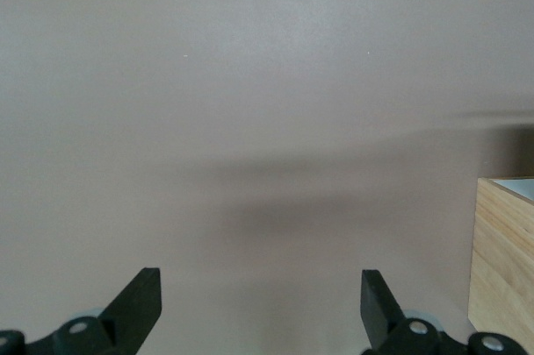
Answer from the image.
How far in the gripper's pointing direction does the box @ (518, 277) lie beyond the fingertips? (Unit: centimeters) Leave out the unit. 26.9
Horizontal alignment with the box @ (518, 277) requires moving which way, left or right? right
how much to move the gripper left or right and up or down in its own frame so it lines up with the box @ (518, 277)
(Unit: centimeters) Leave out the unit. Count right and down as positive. (31.9, 13.2)
